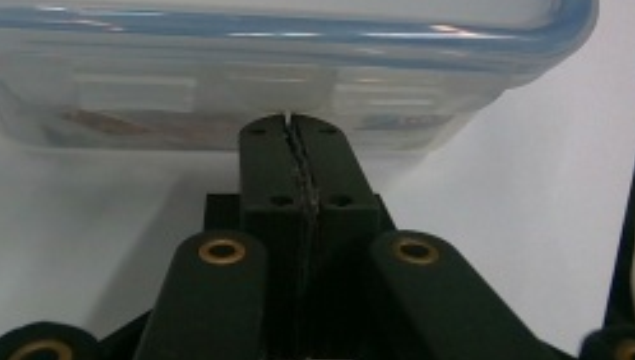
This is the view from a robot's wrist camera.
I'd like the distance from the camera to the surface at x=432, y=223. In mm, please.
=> 139 mm
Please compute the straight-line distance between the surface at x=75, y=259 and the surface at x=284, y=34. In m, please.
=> 0.067 m
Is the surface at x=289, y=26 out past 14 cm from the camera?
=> no
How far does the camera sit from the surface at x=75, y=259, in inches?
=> 4.4 in
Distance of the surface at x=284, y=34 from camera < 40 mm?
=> no
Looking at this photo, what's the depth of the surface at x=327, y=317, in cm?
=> 8.1 cm
